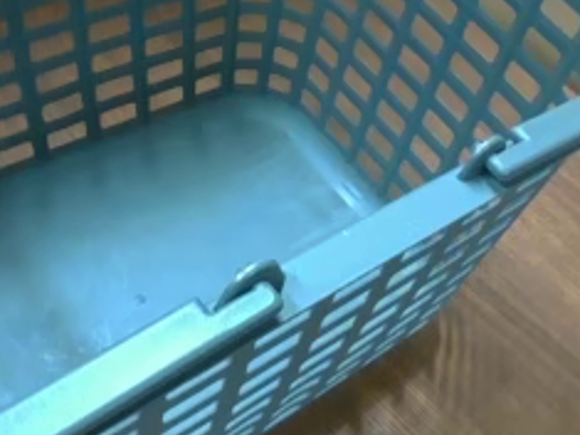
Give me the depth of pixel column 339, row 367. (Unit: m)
0.417 meters from the camera.
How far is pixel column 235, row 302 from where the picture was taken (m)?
0.216 meters, roughly.
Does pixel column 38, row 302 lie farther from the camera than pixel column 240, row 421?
Yep
